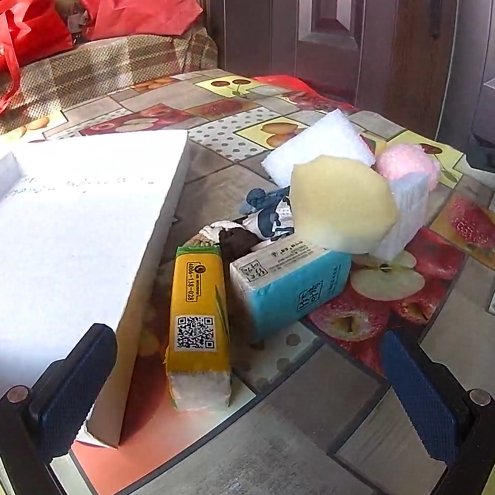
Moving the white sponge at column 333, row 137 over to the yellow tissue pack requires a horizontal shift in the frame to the left.
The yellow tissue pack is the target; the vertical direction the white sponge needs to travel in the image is down.
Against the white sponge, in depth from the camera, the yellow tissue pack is closer.
